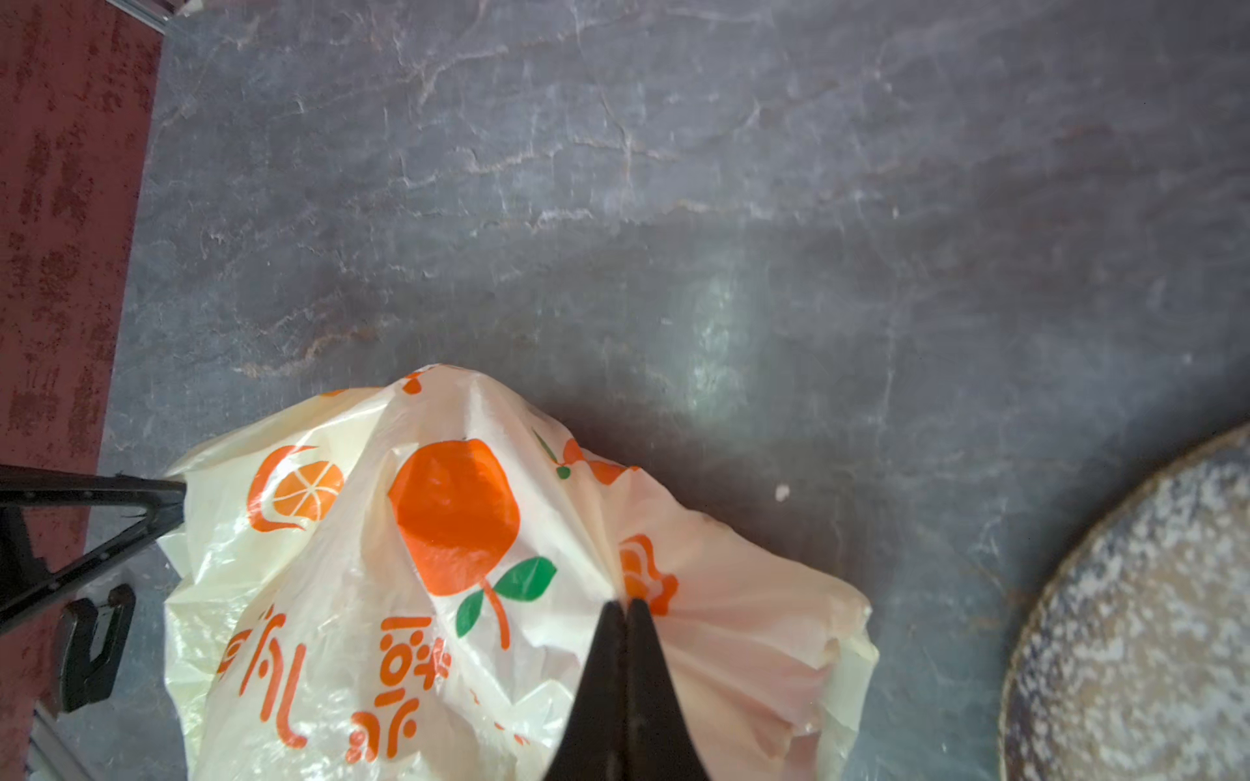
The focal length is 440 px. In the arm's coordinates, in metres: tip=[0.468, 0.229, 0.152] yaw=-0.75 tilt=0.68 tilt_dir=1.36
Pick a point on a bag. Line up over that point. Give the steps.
Bag: pixel (405, 548)
Spot straight below the gripper: (666, 582)
Error right in the picture ≈ -0.075 m
Error up in the picture ≈ 0.007 m
Picture right, in the arm's axes = (cos(yaw), sin(yaw)) = (cos(-0.75), sin(-0.75)) = (0.732, -0.682)
Picture up, in the arm's axes = (-sin(yaw), cos(yaw)) = (0.682, 0.732)
Move = error right × picture right + error up × picture up = -0.075 × (0.732, -0.682) + 0.007 × (0.682, 0.732) = (-0.050, 0.056) m
Goal = tip + move = (0.468, 0.229) + (-0.050, 0.056) = (0.418, 0.285) m
Distance to move = √((-0.050)² + 0.056²) = 0.075 m
Lined up already (within 0.02 m)? 0.075 ≥ 0.02, so no
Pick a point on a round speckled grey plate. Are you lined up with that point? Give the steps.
Round speckled grey plate: pixel (1126, 698)
Spot straight below the gripper: (666, 582)
Error right in the picture ≈ 0.139 m
Error up in the picture ≈ -0.045 m
Picture right, in the arm's axes = (cos(yaw), sin(yaw)) = (cos(-0.75), sin(-0.75)) = (0.732, -0.682)
Picture up, in the arm's axes = (-sin(yaw), cos(yaw)) = (0.682, 0.732)
Move = error right × picture right + error up × picture up = 0.139 × (0.732, -0.682) + (-0.045) × (0.682, 0.732) = (0.071, -0.128) m
Goal = tip + move = (0.468, 0.229) + (0.071, -0.128) = (0.539, 0.101) m
Distance to move = √(0.071² + (-0.128)²) = 0.146 m
Lined up (within 0.02 m)? 0.146 ≥ 0.02, so no
